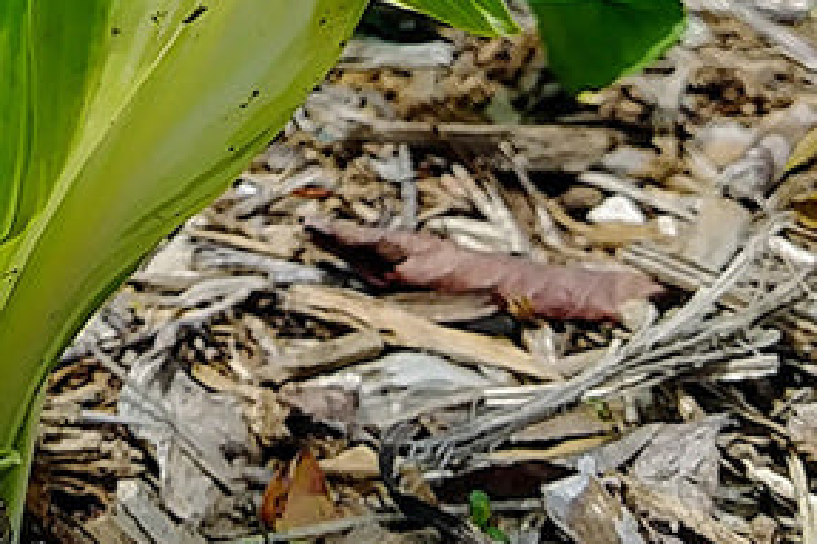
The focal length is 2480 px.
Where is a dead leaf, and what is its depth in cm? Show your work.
Position in the image: (488, 272)
Edges: (311, 229), (659, 294)
Apparent size = √((659 - 311)² + (294 - 229)²) = 354 px
Actual size ≈ 6.3 cm
Depth = focal length × actual size / apparent size = 2480 × 6.3 / 354 = 44.1 cm
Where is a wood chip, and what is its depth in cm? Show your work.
Position in the image: (417, 331)
Edges: (288, 291), (559, 374)
Apparent size = √((559 - 288)² + (374 - 291)²) = 283 px
Actual size ≈ 4.9 cm
Depth = focal length × actual size / apparent size = 2480 × 4.9 / 283 = 42.9 cm
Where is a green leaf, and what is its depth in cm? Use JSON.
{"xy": [160, 4], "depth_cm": 31.1}
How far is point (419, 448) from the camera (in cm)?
38.8
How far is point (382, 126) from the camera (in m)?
0.499
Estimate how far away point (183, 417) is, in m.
0.396
